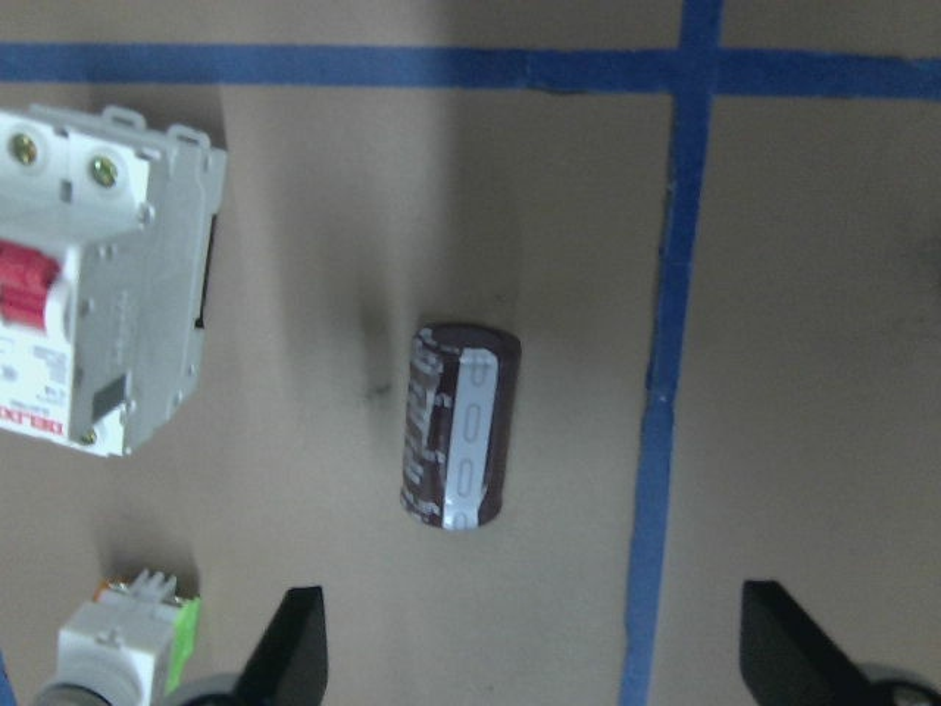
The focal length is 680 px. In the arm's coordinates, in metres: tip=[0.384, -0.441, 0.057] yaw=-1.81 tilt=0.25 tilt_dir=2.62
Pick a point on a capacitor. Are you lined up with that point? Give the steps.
Capacitor: pixel (465, 366)
Going straight down, the gripper lands at: (526, 477)
Error right in the image ≈ -0.016 m
Error up in the image ≈ 0.048 m
Image right, in the arm's axes = (cos(yaw), sin(yaw)) = (cos(-1.81), sin(-1.81)) = (-0.237, -0.972)
Image up, in the arm's axes = (-sin(yaw), cos(yaw)) = (0.972, -0.237)
Move = error right × image right + error up × image up = -0.016 × (-0.237, -0.972) + 0.048 × (0.972, -0.237) = (0.050, 0.004) m
Target = tip + move = (0.384, -0.441) + (0.050, 0.004) = (0.434, -0.437) m
Length of the move = √(0.050² + 0.004²) = 0.050 m
Lined up (within 0.02 m)? 0.050 ≥ 0.02, so no
